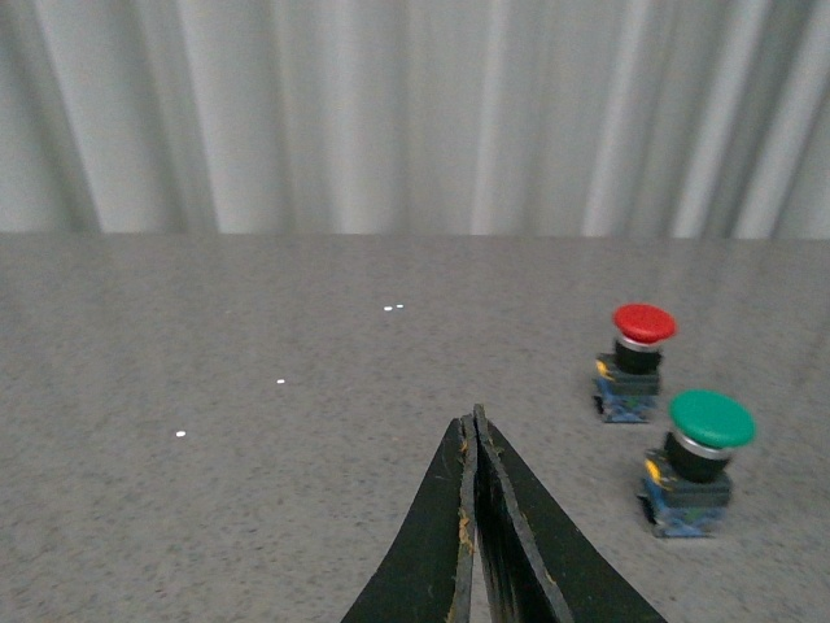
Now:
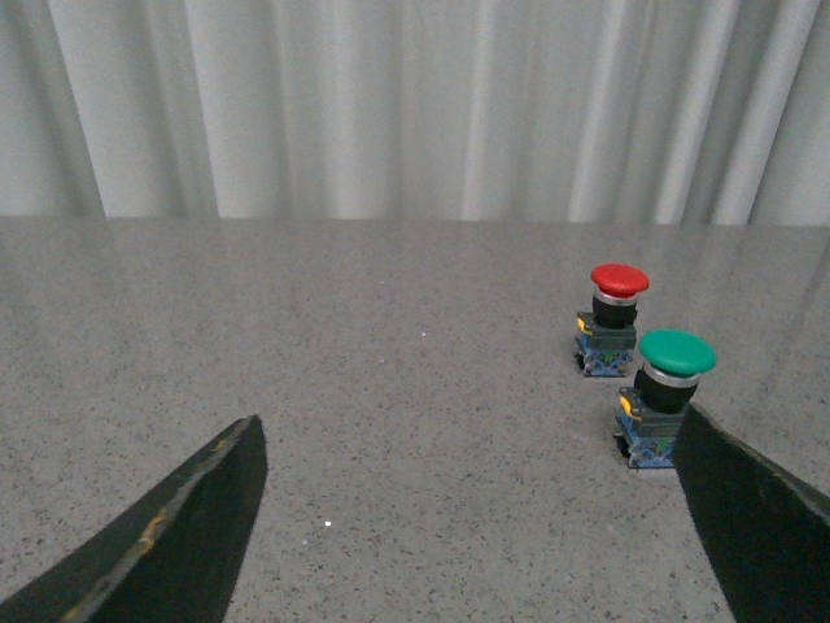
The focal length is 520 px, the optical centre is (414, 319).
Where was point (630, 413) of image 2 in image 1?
[659, 482]
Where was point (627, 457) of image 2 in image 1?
[652, 524]
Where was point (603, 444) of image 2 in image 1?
[627, 506]
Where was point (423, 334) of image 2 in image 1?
[431, 370]
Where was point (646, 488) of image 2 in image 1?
[675, 562]
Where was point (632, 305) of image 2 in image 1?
[656, 351]
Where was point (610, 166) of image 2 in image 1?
[627, 178]
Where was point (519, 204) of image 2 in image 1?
[531, 217]
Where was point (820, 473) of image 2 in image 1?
out of view
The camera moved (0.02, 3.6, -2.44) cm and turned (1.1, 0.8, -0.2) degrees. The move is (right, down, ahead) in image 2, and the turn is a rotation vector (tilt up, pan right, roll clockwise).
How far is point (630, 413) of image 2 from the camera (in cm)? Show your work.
Match in image 1: (659, 482)
Lens distortion: small
With the camera's turn undone = (659, 482) rotated by (-1.1, -0.8, 0.2) degrees = (651, 493)
Parallax in y = 493 - 413 = 80 px
Pixels from centre = 493 - 319 = 174 px
Depth = (focal length · move down - pixels from centre · move ahead) / parallax = (520 · 3.6 - 174 · (-2.44)) / 80 = (1872 - (-424.56)) / 80 = 2296.56 / 80 = 28.7 cm
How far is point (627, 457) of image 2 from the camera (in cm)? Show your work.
Match in image 1: (652, 524)
Lens distortion: small
With the camera's turn undone = (652, 524) rotated by (-1.1, -0.8, 0.2) degrees = (644, 535)
Parallax in y = 535 - 457 = 78 px
Pixels from centre = 535 - 319 = 216 px
Depth = (focal length · move down - pixels from centre · move ahead) / parallax = (520 · 3.6 - 216 · (-2.44)) / 78 = (1872 - (-527.04)) / 78 = 2399.04 / 78 = 30.8 cm
